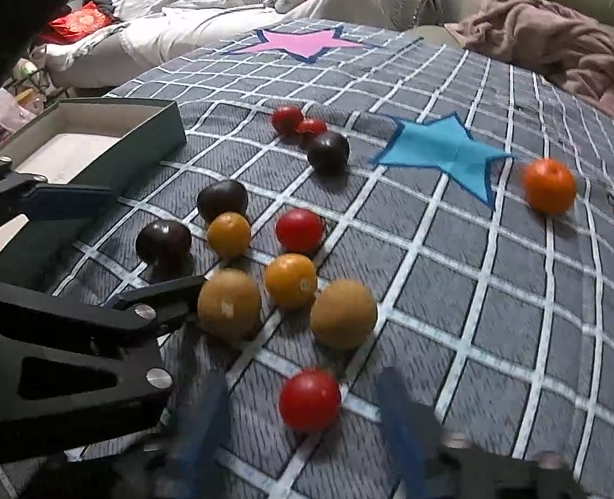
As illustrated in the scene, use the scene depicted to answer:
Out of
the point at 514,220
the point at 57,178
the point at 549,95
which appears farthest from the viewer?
the point at 549,95

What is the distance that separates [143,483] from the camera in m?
0.054

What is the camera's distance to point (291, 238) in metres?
0.155

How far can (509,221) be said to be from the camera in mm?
179

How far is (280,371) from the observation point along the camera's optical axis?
0.124 m

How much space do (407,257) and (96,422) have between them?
14.6 cm

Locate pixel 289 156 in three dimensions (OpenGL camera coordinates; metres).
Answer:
(-0.012, 0.062, -0.220)

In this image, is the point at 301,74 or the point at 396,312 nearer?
the point at 396,312

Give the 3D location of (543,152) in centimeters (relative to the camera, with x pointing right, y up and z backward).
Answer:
(20.8, 9.3, -23.8)

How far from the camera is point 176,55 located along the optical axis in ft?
3.842

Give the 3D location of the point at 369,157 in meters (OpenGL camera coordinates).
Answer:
(0.041, 0.062, -0.217)

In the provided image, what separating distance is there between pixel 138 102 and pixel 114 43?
1710 mm

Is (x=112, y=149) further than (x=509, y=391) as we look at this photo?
Yes

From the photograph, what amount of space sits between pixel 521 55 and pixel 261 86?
0.743m

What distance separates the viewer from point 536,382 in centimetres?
11.4

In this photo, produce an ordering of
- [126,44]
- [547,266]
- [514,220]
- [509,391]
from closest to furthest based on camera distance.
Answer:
[509,391]
[547,266]
[514,220]
[126,44]

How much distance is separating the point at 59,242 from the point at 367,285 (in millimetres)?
178

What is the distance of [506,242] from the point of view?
16.7 cm

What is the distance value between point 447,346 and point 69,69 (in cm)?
261.0

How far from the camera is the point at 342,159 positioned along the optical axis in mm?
195

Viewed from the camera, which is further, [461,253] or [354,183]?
[354,183]

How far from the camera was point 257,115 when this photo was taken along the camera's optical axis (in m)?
0.256

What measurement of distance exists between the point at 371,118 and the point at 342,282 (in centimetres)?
16.1
